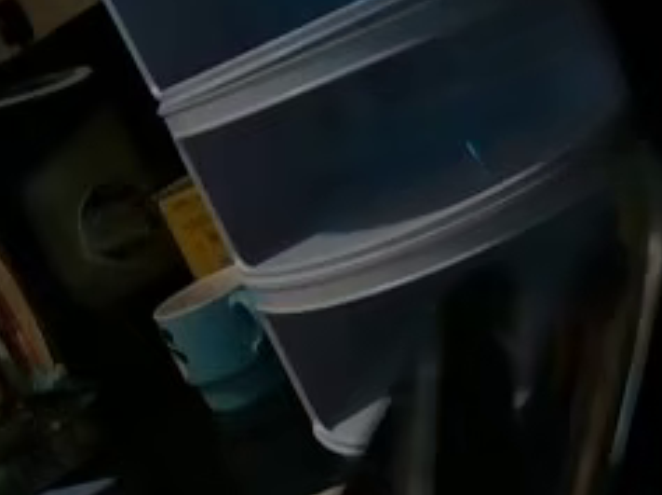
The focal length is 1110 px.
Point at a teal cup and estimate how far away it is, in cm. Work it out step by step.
Pixel: (210, 328)
Edge pixels: (192, 286), (250, 404)
Apparent size = sqrt((250 - 192)^2 + (404 - 286)^2) = 131 px
Real size: about 8.7 cm
Distance = focal length * real size / apparent size = 1110 * 8.7 / 131 = 73.7 cm
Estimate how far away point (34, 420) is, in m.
0.827
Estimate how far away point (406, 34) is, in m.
0.491
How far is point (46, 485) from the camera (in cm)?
77.1
